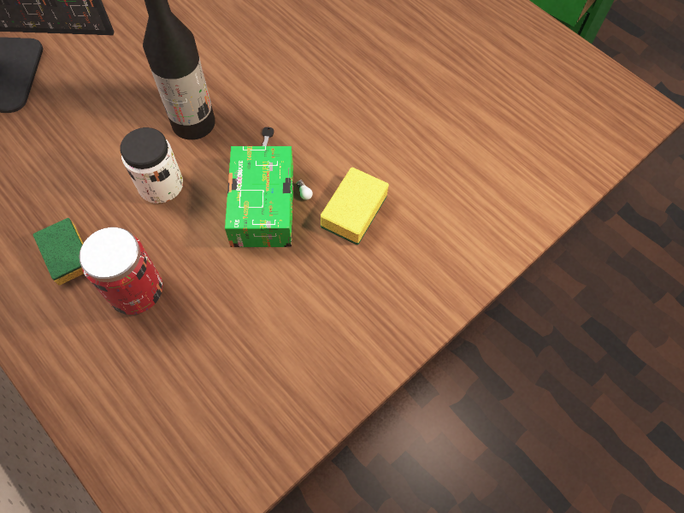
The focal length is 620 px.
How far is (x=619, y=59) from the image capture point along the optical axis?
6.726 ft

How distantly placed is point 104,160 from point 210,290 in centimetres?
31.0

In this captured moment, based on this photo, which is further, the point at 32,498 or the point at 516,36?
the point at 516,36

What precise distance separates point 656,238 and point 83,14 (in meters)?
1.552

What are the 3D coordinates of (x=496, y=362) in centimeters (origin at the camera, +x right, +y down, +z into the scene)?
(39.6, 27.1, 158.5)

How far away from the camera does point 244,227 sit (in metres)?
0.921

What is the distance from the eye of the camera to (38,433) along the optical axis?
117.7 cm

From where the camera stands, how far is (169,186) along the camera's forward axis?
0.977 metres

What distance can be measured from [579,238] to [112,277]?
1356 millimetres

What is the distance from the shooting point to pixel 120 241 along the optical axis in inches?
32.66

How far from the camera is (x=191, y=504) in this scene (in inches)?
31.84

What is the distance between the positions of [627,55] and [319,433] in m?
1.806

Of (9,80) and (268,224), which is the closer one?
(268,224)

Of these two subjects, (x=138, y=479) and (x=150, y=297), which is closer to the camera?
(x=138, y=479)

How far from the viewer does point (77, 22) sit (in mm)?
996

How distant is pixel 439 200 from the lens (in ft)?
3.351

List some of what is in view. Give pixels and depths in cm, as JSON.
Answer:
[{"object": "bulb", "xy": [304, 191], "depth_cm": 100.0}, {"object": "sponge", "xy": [61, 250], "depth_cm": 93.8}, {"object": "jar", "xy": [151, 165], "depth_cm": 91.6}]

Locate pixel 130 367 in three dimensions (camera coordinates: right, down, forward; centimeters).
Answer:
(-30.4, 15.9, 88.7)
